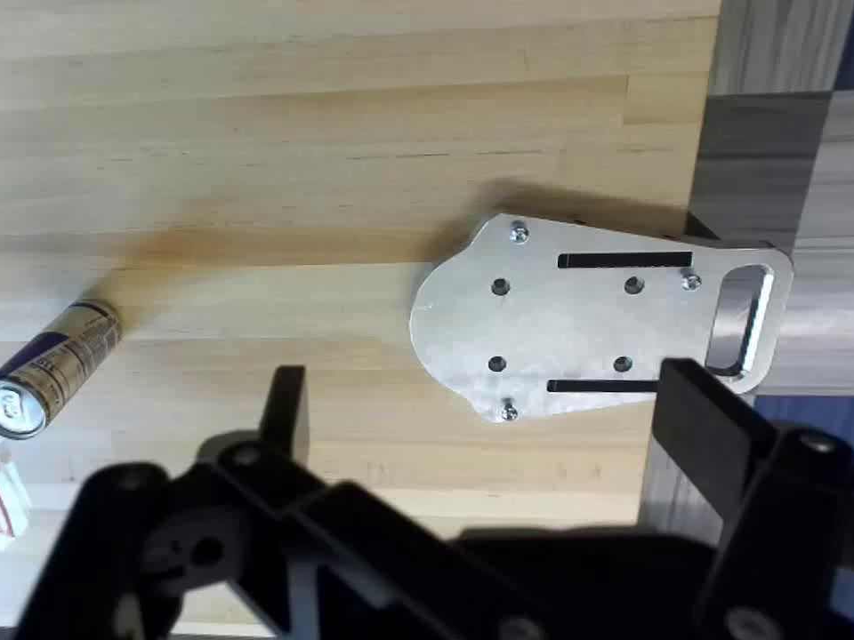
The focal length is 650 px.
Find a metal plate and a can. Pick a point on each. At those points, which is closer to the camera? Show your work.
Metal plate: at (564, 325), depth ≈ 52.2 cm
Can: at (22, 396), depth ≈ 45.5 cm
Depths: 45.5 < 52.2
Closer to the camera: can
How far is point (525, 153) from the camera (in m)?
0.476
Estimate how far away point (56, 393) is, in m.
0.476
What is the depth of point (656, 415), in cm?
16.1
